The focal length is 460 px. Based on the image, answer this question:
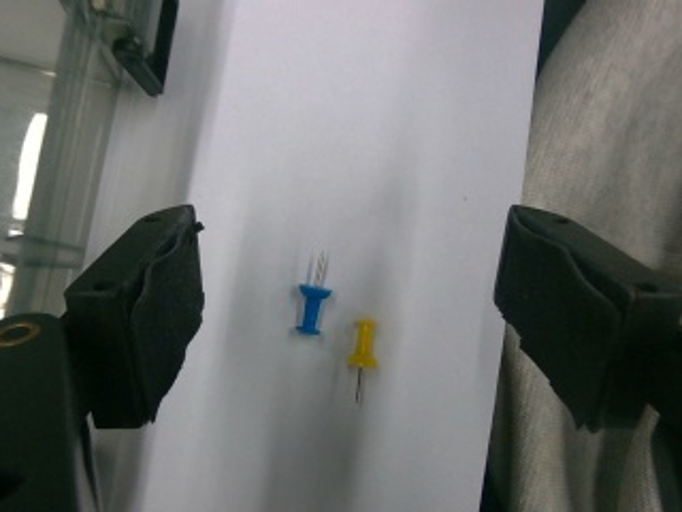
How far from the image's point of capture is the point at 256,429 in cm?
12.6

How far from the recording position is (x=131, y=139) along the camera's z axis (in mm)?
121

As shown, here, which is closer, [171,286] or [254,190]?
[171,286]

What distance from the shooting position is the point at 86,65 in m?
0.09

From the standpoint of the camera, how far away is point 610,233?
19.0 centimetres

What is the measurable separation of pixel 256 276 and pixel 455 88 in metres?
0.08

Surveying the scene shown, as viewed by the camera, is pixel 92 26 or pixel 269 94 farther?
pixel 269 94

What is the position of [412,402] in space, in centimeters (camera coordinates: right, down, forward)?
(2.1, 4.3, 13.7)

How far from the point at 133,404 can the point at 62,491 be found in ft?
0.09

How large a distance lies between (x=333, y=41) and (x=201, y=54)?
39 mm

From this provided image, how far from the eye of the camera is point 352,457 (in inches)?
5.20

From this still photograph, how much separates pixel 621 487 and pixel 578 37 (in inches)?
7.28

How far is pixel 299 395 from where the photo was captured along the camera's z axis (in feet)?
0.42

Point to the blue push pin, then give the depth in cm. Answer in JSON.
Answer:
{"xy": [314, 306], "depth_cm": 12.6}

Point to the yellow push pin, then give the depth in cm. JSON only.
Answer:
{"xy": [361, 346], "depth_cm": 12.8}

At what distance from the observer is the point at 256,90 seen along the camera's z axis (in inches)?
5.12

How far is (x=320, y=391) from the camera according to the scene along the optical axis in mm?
131

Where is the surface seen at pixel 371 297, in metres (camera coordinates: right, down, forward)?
(0.009, 0.012, 0.135)

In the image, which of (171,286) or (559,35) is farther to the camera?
(559,35)
